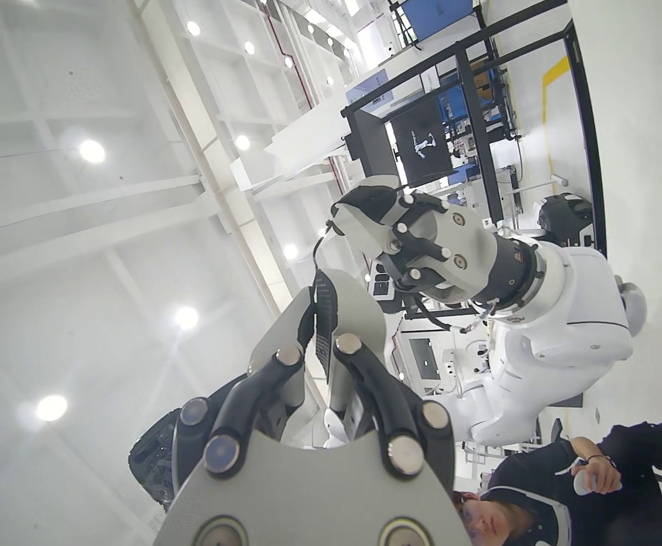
For this image, is the camera closer to the spot at (169, 259) or not, when compared with the spot at (44, 267)?
nope
What's the z-distance of the spot at (574, 181) from the camera in cm? Roughly is fine. Write numbers in words.
one hundred seventy-two centimetres
The spot at (226, 162) vs the spot at (574, 132), which is nearer the lens?
the spot at (574, 132)
Tell me the distance between the camera and the spot at (530, 105). [cm] Roughly is fine. Write numbers in words.
two hundred twenty-two centimetres
How far away from the viewer does the spot at (50, 295) sit in cm? Roughly is fine. Write numbers in words.
two hundred five centimetres
